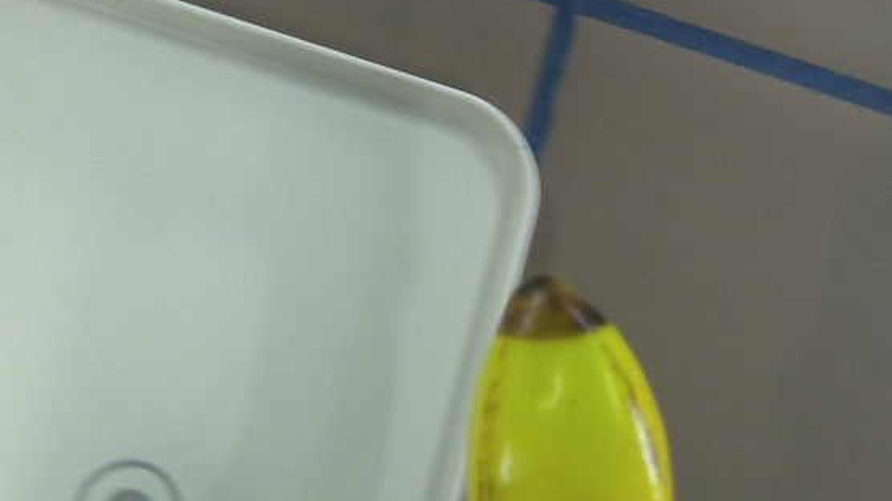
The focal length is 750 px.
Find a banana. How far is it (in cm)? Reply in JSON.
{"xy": [568, 464], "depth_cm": 12.5}
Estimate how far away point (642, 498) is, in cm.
13.2
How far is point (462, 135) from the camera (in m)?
0.274
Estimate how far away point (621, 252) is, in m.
0.280
